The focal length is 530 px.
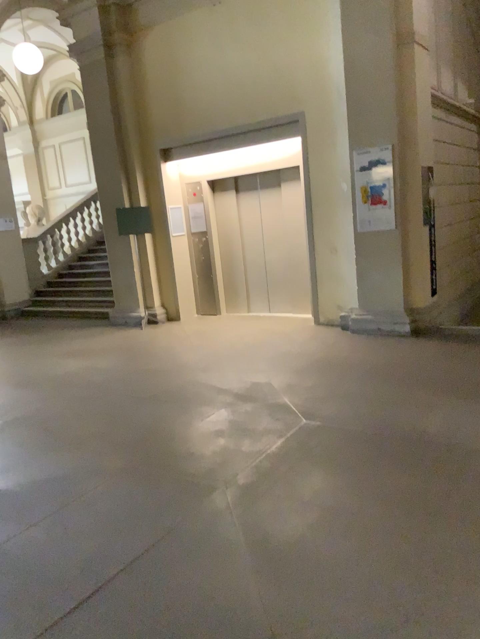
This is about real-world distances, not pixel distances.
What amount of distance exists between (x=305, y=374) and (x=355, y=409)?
98cm

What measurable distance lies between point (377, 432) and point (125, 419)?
1.95m

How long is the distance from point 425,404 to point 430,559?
1.80 m

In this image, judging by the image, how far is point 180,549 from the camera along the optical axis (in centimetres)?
247

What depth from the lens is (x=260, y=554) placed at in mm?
2377

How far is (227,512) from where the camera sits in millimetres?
2746

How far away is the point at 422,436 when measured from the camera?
3387 mm

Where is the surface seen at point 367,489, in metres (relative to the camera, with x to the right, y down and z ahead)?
(0.68, 0.94, 2.83)

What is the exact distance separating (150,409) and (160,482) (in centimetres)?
129

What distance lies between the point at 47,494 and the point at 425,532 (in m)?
2.10

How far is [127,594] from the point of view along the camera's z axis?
220cm

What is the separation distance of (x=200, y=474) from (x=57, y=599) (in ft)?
3.70

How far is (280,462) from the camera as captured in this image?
324 cm

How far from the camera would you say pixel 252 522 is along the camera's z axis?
263cm

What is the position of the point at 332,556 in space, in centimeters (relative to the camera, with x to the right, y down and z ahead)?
(41, 106, 231)

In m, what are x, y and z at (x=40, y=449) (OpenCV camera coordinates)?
(-1.43, 0.99, 3.83)

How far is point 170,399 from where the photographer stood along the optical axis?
15.0 feet

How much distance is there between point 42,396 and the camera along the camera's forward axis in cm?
496
